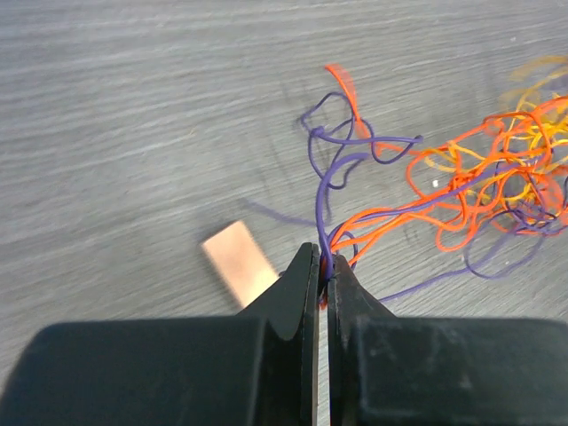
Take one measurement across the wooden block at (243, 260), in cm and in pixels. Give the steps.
Physical size ≈ 2.5 cm
Edge pixels: (221, 276), (261, 249)
Apparent size = √((261 - 221)² + (276 - 249)²) = 48 px
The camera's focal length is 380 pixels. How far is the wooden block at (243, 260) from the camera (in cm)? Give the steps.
Depth = focal length × physical size / apparent size = 380 × 2.5 / 48 = 19.8 cm
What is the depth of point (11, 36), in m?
0.181
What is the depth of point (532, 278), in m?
0.333
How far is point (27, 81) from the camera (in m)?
0.182
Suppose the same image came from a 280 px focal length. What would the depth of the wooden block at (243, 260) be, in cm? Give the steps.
Depth = focal length × physical size / apparent size = 280 × 2.5 / 48 = 14.6 cm
